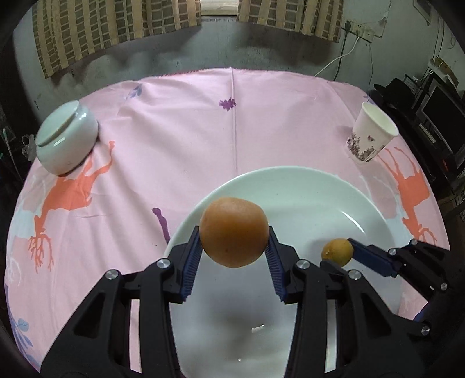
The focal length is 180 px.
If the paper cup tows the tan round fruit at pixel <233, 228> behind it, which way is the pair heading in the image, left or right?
right

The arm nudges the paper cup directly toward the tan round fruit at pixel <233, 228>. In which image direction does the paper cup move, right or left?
left

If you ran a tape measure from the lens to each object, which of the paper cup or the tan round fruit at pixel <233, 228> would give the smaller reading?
the tan round fruit

